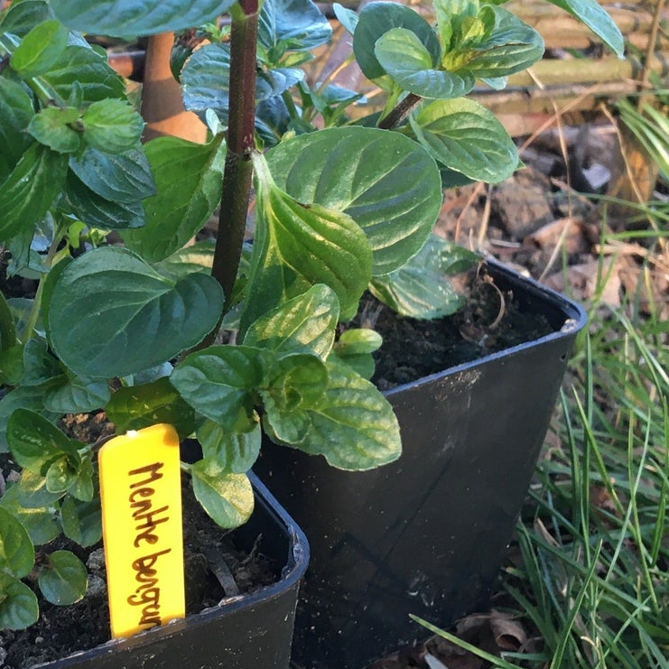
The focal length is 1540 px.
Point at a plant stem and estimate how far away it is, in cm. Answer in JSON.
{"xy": [241, 90], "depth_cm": 29.9}
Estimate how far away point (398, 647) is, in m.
0.44
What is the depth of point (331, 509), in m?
0.41
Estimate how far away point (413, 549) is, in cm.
42.9
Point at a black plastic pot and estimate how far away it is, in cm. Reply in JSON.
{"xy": [423, 498], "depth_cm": 42.3}
